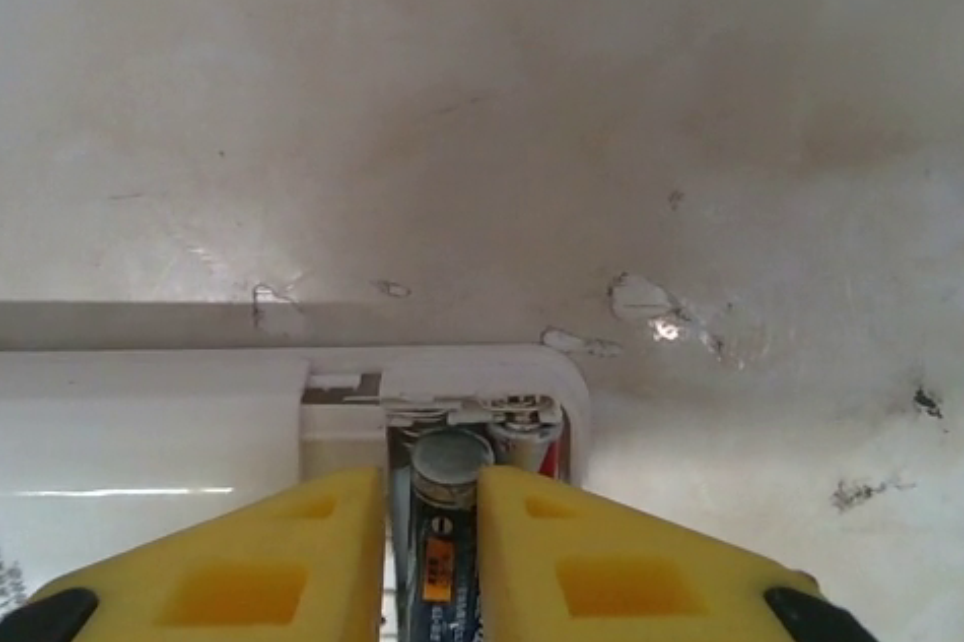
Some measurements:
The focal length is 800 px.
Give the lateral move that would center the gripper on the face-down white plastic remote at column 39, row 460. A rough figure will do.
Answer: Left: 0.05 m
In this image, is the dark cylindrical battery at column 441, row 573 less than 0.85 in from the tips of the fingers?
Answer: Yes
